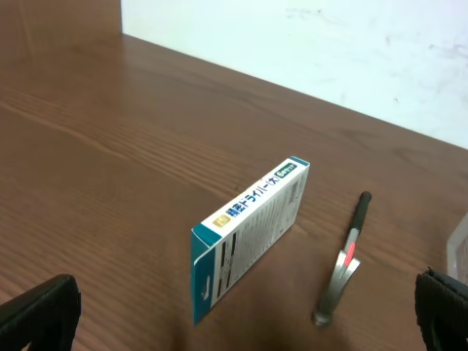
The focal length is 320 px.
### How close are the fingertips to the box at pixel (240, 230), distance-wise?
Distance is 131 mm.

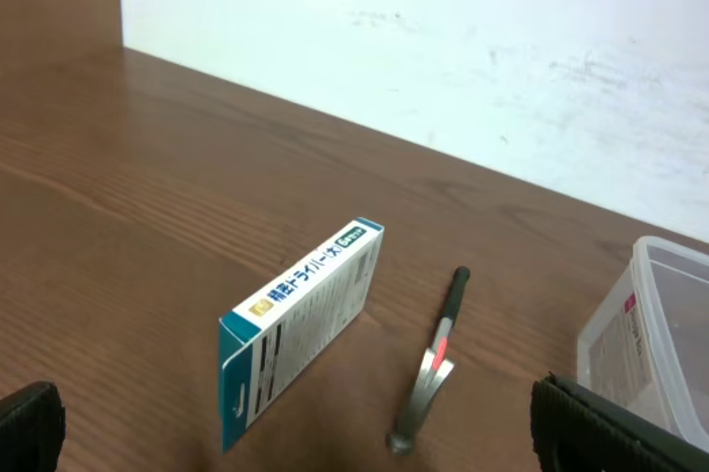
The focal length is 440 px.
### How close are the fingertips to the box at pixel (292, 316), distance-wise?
Distance is 134 mm.

